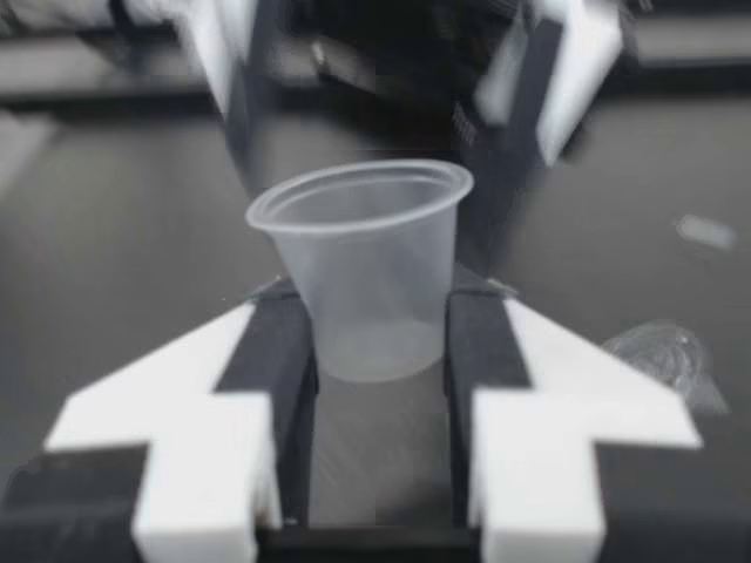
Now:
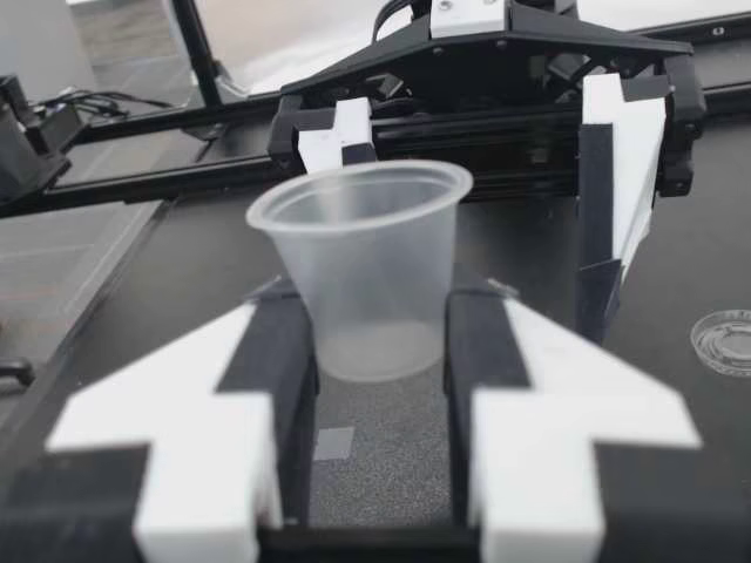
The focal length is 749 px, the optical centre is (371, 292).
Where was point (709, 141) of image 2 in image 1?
[634, 115]
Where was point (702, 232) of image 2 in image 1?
[622, 206]
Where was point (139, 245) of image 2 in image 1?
[30, 169]
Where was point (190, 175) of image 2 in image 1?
[93, 98]
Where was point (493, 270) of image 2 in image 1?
hidden
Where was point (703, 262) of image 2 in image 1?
[622, 235]
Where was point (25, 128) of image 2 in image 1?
out of view
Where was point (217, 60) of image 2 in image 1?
out of view
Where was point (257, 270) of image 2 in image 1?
[161, 207]
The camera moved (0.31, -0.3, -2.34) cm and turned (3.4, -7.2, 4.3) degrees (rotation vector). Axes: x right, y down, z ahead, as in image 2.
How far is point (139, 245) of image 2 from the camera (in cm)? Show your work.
Same point in image 1: (30, 169)
Lens distortion: small
Corrected for the turn = (30, 169) rotated by (-3.4, 7.2, -4.3) degrees = (134, 240)
Parallax in x = 134 - 139 = -5 px, too small to triangulate
Depth by eye: about 63.1 cm
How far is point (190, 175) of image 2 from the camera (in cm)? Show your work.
Same point in image 1: (93, 98)
Lens distortion: small
Corrected for the turn = (93, 98) rotated by (-3.4, 7.2, -4.3) degrees = (187, 168)
Parallax in y = 168 - 175 = -7 px, too small to triangulate
Depth by eye: about 70.4 cm
